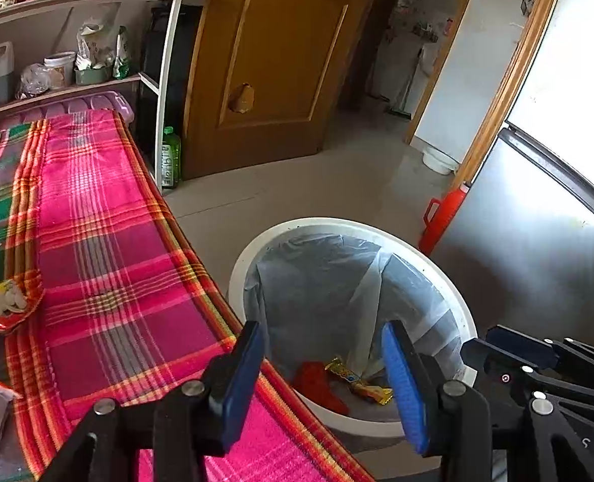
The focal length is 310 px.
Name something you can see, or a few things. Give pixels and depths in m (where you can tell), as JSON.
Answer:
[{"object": "plaid tablecloth", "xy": [114, 284], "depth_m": 0.169}, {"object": "white bin", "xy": [245, 256], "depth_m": 0.272}, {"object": "silver fridge", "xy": [593, 173]}, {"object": "wooden door", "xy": [286, 42], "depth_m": 1.043}, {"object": "shelf", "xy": [73, 2]}, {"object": "yellow snack wrapper", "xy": [361, 382], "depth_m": 0.375}]

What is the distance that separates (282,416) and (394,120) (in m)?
3.23

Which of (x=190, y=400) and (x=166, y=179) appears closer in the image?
(x=190, y=400)

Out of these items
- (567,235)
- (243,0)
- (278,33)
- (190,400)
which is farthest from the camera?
(278,33)

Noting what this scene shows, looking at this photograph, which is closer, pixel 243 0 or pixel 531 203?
pixel 531 203

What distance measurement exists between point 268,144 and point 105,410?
1.38 metres

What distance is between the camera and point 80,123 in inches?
12.48

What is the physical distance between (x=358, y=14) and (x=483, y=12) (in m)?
1.26

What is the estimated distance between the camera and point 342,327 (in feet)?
1.34

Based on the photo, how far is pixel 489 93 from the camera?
1719mm

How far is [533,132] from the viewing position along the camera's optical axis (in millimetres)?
446

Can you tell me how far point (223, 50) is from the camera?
90.7 cm

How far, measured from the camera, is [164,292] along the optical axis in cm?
17.5

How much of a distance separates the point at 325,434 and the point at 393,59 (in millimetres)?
3490

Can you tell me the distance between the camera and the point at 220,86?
39.71 inches

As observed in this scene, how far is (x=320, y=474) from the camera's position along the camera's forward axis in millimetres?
114

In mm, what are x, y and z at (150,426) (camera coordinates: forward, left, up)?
(66, 41, -49)

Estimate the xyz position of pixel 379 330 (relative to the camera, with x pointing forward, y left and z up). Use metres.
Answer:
(0.388, -0.108, -0.118)
